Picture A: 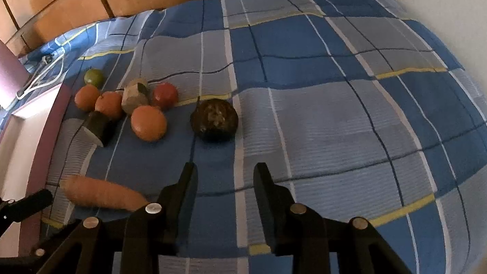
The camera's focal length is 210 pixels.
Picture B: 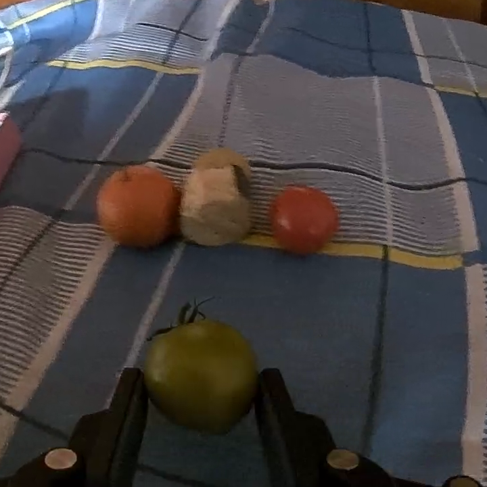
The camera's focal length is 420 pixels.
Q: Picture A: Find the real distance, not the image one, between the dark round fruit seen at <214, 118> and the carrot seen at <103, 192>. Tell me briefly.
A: 0.118 m
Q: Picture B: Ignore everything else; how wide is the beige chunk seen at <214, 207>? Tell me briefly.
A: Somewhere near 0.029 m.
